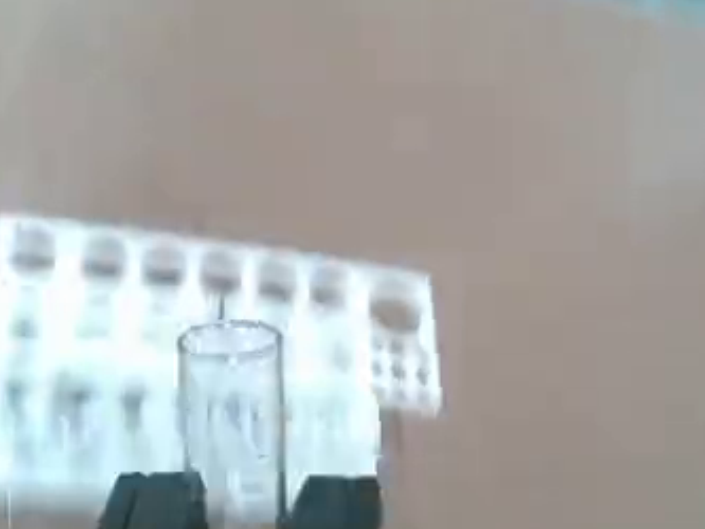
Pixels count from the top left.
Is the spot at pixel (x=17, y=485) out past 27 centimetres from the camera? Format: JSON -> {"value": true}
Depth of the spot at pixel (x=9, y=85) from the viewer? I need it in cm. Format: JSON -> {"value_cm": 53.3}
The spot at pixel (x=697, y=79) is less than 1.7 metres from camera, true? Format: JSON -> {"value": true}
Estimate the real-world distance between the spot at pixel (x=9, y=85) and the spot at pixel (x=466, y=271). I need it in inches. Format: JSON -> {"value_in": 13.4}
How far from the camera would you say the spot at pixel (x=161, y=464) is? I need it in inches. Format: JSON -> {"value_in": 17.1}
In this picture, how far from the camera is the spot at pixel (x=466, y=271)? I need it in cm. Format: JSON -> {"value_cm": 58.9}
